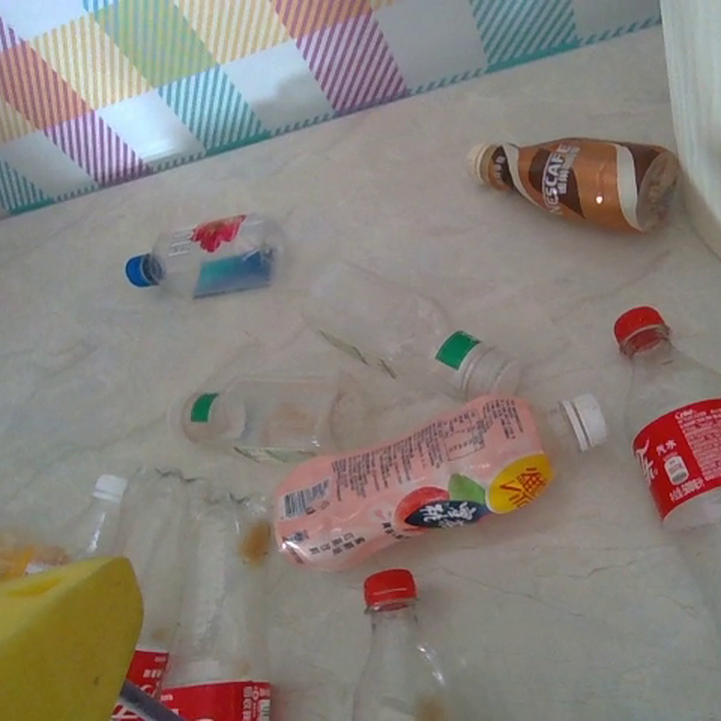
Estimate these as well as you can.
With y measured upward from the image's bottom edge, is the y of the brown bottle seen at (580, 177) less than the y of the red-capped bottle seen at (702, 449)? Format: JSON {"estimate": "no"}
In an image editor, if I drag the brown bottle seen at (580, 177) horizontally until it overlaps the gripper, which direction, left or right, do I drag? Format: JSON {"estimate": "left"}
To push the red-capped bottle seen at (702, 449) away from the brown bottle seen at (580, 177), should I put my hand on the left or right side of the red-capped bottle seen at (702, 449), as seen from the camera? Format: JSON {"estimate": "left"}
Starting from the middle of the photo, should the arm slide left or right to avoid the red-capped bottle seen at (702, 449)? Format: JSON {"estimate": "left"}
